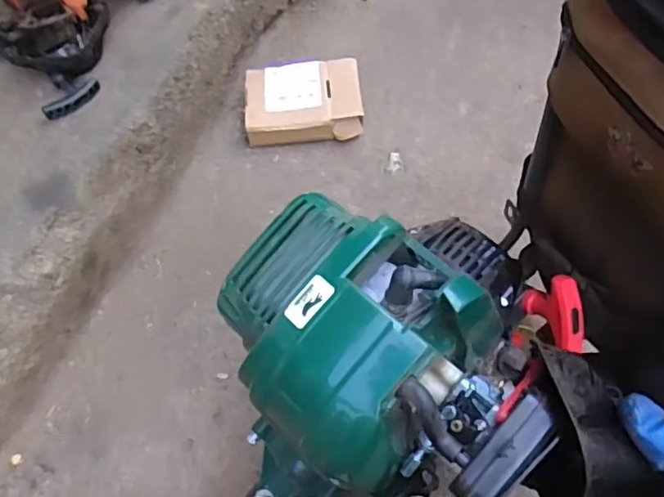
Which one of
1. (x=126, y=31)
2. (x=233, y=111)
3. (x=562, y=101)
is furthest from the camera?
(x=233, y=111)

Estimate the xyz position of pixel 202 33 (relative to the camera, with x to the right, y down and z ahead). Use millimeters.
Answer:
(-167, -279, 774)

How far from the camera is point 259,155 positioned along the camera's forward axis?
2.647 ft

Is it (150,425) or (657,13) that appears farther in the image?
(150,425)

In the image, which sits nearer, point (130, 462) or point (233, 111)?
point (130, 462)

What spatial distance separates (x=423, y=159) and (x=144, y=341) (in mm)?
421

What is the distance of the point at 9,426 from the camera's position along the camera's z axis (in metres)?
0.602

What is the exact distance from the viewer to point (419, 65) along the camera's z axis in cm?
90.0

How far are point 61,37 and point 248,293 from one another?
49.3 cm

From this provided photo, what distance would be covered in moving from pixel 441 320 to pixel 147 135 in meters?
0.471

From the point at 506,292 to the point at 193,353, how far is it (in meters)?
0.369

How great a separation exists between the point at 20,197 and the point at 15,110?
0.451 ft

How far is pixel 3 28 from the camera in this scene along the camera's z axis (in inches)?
27.88

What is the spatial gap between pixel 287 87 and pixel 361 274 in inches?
20.23

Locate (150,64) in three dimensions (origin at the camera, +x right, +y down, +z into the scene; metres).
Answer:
(-0.220, -0.223, 0.726)

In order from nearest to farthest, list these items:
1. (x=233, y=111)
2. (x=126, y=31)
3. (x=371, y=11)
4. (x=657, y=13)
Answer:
1. (x=657, y=13)
2. (x=126, y=31)
3. (x=233, y=111)
4. (x=371, y=11)

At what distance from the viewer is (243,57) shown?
883 millimetres

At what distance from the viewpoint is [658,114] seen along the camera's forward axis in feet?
1.091

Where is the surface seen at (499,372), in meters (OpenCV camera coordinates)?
(0.131, 0.097, 0.469)

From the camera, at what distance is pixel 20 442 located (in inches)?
23.98

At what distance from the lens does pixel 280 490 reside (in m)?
0.461

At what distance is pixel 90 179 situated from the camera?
0.654m
